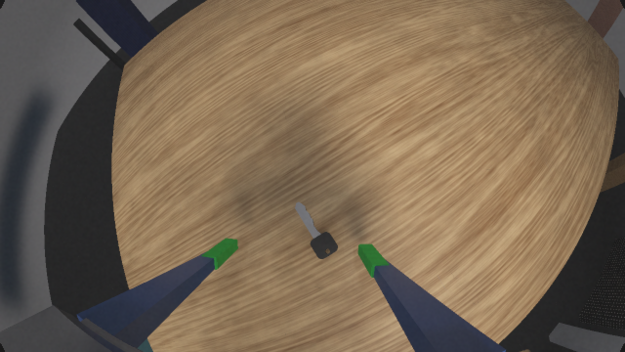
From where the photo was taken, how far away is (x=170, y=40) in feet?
1.161

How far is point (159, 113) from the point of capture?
10.67 inches

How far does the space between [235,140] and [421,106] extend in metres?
0.197

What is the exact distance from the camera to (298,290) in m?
0.167

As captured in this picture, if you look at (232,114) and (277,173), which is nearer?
(277,173)

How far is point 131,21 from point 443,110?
7.374 feet

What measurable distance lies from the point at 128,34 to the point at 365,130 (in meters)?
2.239

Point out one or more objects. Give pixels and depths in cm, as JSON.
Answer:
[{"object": "key", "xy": [318, 238], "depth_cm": 17.4}]

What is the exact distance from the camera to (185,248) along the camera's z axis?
197 mm

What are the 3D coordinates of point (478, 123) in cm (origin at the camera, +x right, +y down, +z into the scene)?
(17.2, -5.4, 18.0)

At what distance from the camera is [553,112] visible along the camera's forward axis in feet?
0.524

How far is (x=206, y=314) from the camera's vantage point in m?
0.171

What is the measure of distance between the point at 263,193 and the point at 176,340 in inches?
8.05

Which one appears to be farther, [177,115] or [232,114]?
[177,115]

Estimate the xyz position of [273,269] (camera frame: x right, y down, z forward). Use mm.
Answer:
(-33, 80, 176)

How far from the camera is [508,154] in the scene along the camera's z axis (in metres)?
0.164

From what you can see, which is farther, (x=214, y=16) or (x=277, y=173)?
(x=214, y=16)

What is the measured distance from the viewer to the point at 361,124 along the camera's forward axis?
202 mm
